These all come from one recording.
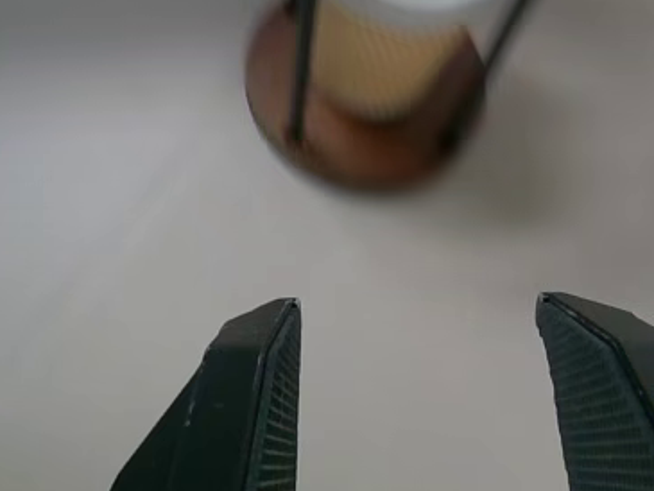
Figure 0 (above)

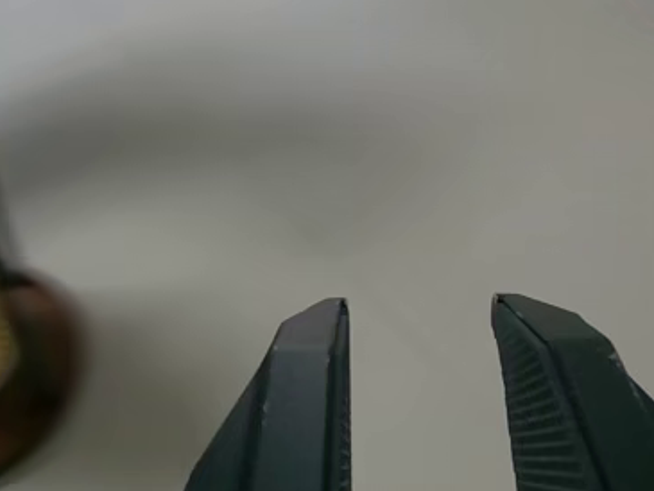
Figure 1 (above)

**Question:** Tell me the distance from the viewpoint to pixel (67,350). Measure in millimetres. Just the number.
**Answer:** 291

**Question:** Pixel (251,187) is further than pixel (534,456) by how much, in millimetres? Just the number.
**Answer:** 292

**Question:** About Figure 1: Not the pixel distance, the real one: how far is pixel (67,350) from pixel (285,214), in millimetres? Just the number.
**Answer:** 124

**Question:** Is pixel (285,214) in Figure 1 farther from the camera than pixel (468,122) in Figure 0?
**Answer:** Yes.

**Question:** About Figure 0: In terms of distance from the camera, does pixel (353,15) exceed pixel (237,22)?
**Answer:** No.

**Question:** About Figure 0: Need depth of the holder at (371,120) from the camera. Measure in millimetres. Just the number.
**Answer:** 291

